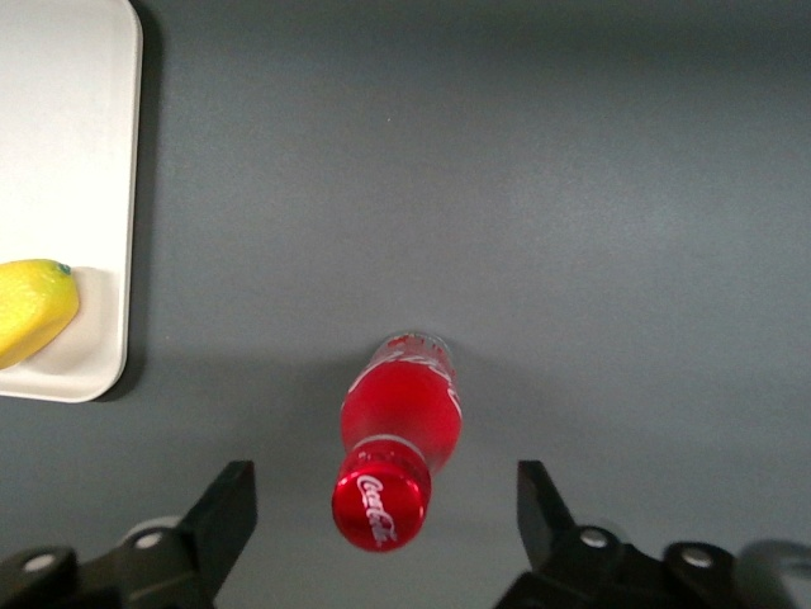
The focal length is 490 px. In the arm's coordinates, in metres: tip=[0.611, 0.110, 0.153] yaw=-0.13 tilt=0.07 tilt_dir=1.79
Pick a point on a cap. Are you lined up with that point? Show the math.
Cap: pixel (382, 495)
Going straight down, the gripper lands at: (380, 473)
Error right in the image ≈ 0.003 m
Error up in the image ≈ 0.002 m
Image right, in the arm's axes = (cos(yaw), sin(yaw)) = (cos(-0.13), sin(-0.13)) = (0.992, -0.130)
Image up, in the arm's axes = (-sin(yaw), cos(yaw)) = (0.130, 0.992)
Move = error right * image right + error up * image up = 0.003 * (0.992, -0.130) + 0.002 * (0.130, 0.992) = (0.003, 0.002) m
Target = tip + move = (0.611, 0.110) + (0.003, 0.002) = (0.614, 0.112) m
Length of the move = sqrt(0.003^2 + 0.002^2) = 0.004 m
Lined up (within 0.02 m)? 0.004 < 0.02, so yes
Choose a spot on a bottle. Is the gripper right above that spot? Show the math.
Bottle: pixel (401, 412)
Going straight down, the gripper lands at: (380, 473)
Error right in the image ≈ 0.005 m
Error up in the image ≈ 0.013 m
Image right, in the arm's axes = (cos(yaw), sin(yaw)) = (cos(-0.13), sin(-0.13)) = (0.992, -0.130)
Image up, in the arm's axes = (-sin(yaw), cos(yaw)) = (0.130, 0.992)
Move = error right * image right + error up * image up = 0.005 * (0.992, -0.130) + 0.013 * (0.130, 0.992) = (0.007, 0.012) m
Target = tip + move = (0.611, 0.110) + (0.007, 0.012) = (0.618, 0.122) m
Length of the move = sqrt(0.007^2 + 0.012^2) = 0.014 m
Lined up (within 0.02 m)? 0.014 < 0.02, so yes
